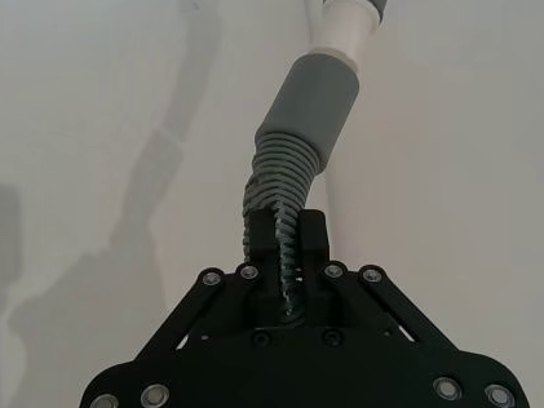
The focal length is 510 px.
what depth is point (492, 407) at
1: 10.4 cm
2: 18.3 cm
1: 10.4 cm
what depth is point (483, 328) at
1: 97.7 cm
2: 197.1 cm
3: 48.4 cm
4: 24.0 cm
3: 48.4 cm
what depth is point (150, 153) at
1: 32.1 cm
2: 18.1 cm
1: 32.1 cm
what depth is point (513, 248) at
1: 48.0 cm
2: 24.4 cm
1: 48.0 cm
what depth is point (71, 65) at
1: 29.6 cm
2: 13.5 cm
1: 29.6 cm
